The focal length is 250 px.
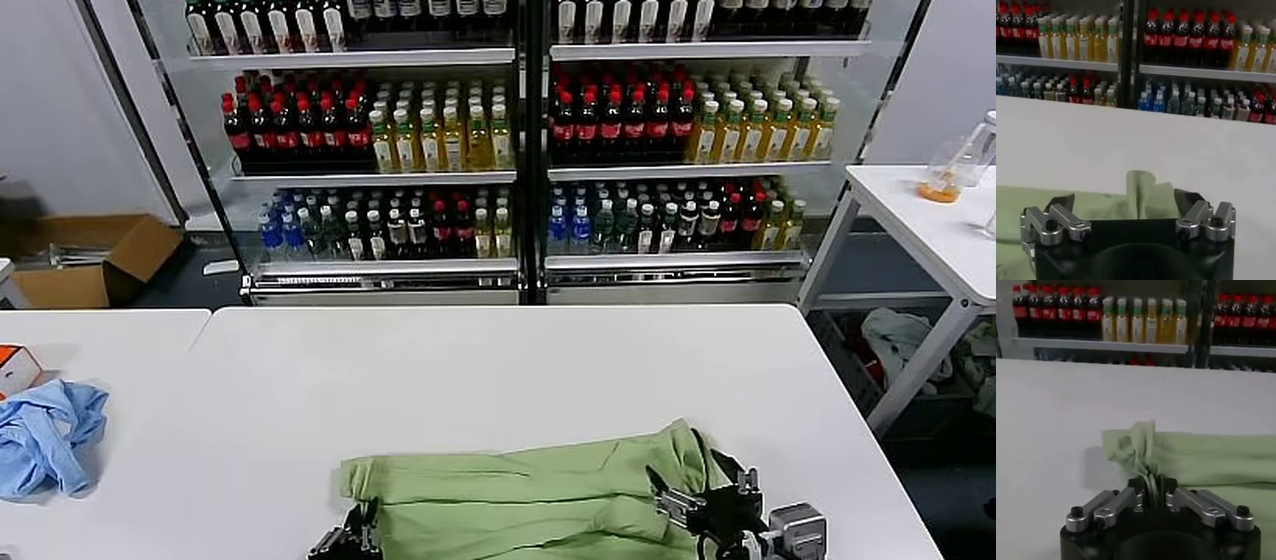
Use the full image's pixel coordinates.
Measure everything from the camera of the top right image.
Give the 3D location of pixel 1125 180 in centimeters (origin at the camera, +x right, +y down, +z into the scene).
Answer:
(-1.8, 6.4, 39.3)

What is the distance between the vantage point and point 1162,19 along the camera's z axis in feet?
3.98

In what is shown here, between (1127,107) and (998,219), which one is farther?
(1127,107)

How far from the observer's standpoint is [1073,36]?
125.9 centimetres

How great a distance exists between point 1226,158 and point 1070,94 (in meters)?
1.10

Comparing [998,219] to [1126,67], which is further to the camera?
[1126,67]

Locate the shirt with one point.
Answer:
[1141,190]

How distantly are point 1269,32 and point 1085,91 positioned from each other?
0.91 metres

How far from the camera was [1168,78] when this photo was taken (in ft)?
4.91

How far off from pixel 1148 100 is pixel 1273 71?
0.60 m

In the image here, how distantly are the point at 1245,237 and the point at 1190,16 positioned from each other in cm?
121.0

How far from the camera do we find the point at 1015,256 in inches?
10.59

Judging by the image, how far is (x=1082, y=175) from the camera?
0.40 m

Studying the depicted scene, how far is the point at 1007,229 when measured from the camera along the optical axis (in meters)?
0.29

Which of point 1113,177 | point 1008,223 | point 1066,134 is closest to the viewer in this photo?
point 1008,223

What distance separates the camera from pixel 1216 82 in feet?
4.87

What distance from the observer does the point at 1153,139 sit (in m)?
0.50

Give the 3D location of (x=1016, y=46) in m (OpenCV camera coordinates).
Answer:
(-0.645, -0.501, 1.317)
